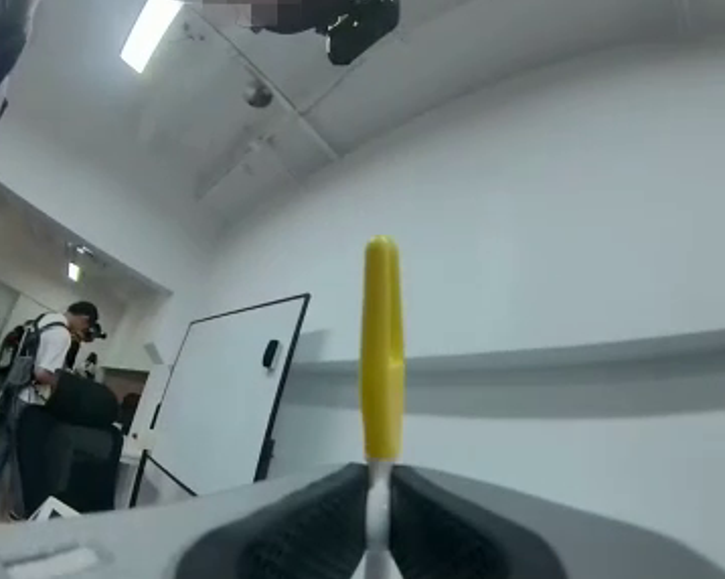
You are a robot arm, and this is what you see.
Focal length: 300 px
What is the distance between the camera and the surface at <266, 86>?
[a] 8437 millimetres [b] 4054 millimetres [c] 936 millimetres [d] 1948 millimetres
d
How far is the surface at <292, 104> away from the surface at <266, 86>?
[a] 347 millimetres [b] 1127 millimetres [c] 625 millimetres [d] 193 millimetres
a
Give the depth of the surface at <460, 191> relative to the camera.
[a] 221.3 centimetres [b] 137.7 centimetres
b
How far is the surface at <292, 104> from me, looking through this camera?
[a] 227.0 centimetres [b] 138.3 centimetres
a
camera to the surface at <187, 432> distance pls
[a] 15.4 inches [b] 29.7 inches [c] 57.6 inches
c
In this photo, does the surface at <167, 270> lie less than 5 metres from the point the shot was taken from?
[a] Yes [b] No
a
